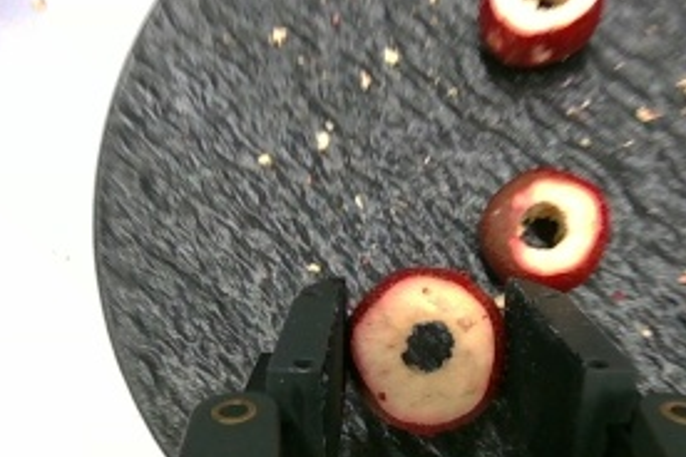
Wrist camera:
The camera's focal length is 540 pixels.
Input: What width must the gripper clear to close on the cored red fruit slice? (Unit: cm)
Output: roughly 2.6 centimetres
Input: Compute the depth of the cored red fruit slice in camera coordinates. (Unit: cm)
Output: roughly 9.7 centimetres
